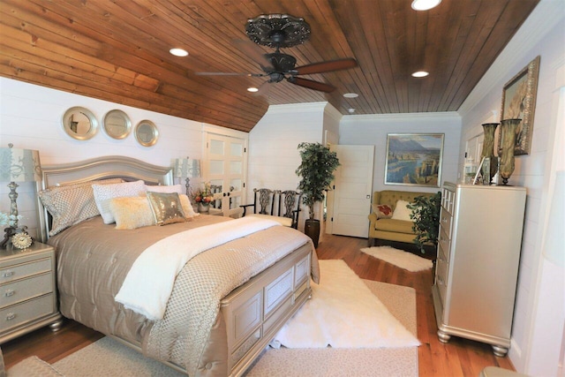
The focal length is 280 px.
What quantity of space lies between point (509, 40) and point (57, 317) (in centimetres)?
452

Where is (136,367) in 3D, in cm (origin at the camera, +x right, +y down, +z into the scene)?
(-105, 129, 201)

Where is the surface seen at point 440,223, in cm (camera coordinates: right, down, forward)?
(172, 38, 303)

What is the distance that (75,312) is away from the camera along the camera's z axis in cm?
231

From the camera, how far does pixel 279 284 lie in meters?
2.31

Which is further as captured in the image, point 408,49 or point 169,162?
point 169,162

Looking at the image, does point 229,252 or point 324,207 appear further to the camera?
point 324,207

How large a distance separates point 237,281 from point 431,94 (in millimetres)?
3960

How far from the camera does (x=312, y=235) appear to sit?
4.74 metres

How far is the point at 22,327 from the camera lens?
217 centimetres

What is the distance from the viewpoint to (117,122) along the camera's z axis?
10.9ft

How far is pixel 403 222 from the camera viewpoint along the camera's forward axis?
16.5 ft

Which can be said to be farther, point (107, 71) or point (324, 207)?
point (324, 207)

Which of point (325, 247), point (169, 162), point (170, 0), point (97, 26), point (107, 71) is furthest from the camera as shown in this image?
point (325, 247)

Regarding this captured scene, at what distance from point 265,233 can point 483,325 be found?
196 centimetres

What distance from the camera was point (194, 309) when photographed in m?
1.64

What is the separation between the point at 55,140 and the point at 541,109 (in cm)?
418

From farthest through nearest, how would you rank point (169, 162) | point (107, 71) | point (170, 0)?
1. point (169, 162)
2. point (107, 71)
3. point (170, 0)

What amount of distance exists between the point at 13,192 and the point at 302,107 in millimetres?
4036

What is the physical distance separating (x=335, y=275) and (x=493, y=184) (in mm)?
2159

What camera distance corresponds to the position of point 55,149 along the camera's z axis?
9.07 feet

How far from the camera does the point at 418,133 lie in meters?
5.62

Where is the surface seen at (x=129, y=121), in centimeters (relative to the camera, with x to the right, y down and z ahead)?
(-188, -82, 343)
